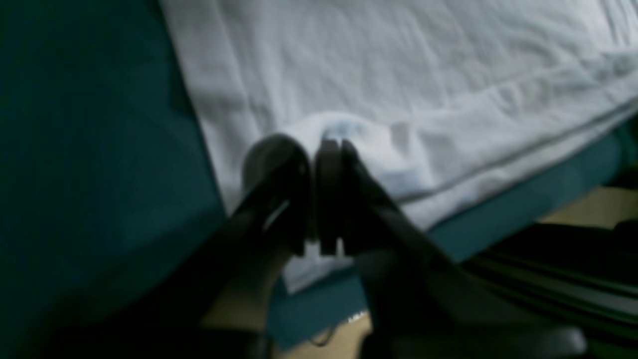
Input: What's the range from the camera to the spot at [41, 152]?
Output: Roughly 0.125 m.
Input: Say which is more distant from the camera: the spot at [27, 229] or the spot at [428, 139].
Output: The spot at [428, 139].
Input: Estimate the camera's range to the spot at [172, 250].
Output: Roughly 0.143 m.
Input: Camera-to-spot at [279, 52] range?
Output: Roughly 0.158 m.
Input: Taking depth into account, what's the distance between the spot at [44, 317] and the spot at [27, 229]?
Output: Roughly 0.043 m.
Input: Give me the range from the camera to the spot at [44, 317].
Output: Roughly 0.126 m.
